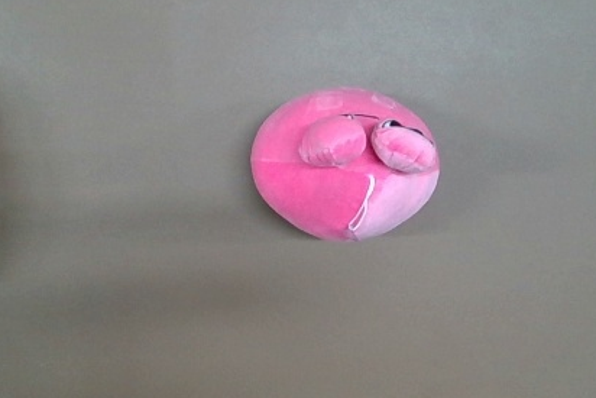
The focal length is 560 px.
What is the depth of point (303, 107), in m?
0.536
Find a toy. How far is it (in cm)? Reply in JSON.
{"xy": [345, 161], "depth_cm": 46.0}
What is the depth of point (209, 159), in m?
0.643
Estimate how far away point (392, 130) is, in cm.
46.6
